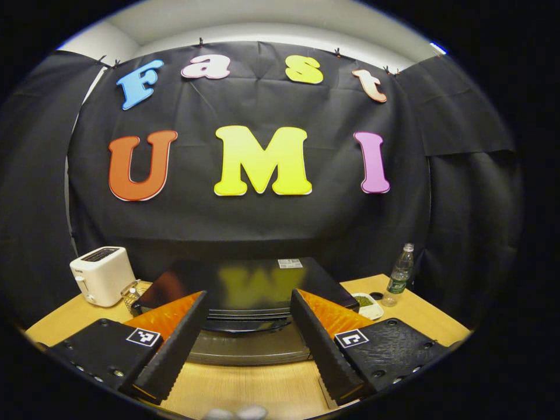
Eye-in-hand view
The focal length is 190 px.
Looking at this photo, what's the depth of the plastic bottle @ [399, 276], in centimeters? 40.6cm
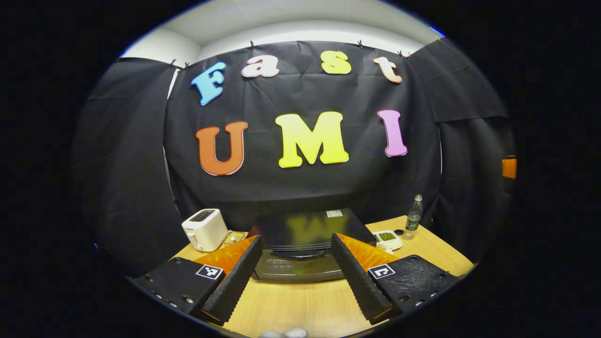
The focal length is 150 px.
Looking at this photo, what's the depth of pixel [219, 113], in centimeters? 69.1cm
